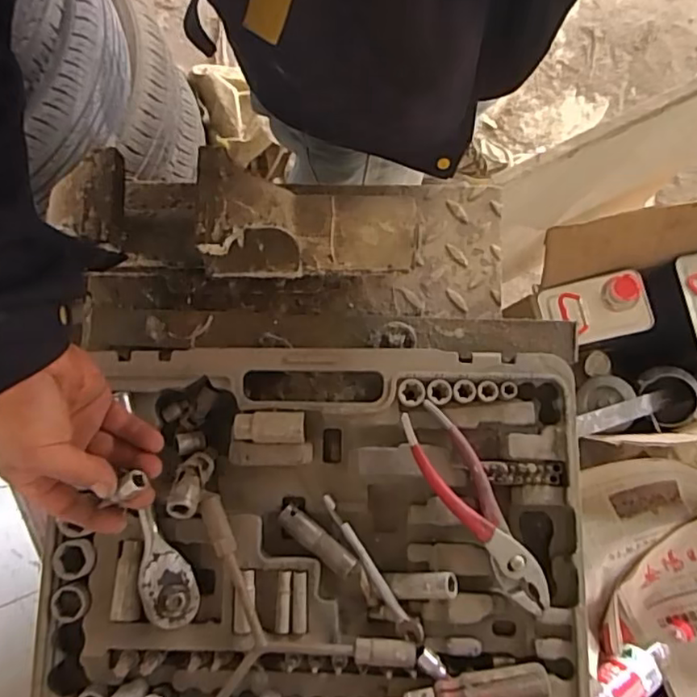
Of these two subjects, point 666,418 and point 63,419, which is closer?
point 63,419

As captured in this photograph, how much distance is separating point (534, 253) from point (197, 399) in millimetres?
645

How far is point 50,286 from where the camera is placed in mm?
398

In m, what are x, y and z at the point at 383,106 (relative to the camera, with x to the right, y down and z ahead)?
(0.025, -0.176, 0.433)

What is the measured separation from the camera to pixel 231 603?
0.515 meters

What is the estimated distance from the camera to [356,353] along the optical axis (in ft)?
1.752

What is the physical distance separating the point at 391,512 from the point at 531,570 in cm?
13.0

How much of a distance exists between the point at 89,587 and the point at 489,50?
1.786 feet

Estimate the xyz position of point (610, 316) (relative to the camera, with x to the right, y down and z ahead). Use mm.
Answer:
(444, -54, 1011)

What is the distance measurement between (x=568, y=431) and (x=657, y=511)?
1.771 ft

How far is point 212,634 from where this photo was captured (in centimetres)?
51.3

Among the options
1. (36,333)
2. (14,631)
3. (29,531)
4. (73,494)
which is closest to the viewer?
(36,333)

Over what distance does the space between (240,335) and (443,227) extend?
23.2 cm

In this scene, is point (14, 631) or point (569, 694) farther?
point (14, 631)

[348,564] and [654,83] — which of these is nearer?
[348,564]

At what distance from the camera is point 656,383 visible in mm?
1028

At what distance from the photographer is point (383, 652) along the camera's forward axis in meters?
0.488

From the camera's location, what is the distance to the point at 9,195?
367 mm

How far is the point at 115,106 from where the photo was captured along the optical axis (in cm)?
91.1

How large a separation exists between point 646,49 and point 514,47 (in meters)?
1.266

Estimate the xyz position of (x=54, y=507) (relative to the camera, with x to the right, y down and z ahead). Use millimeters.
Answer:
(-218, 117, 442)

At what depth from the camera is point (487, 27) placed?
404mm

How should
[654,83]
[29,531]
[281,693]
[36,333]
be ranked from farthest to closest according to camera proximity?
[654,83]
[29,531]
[281,693]
[36,333]
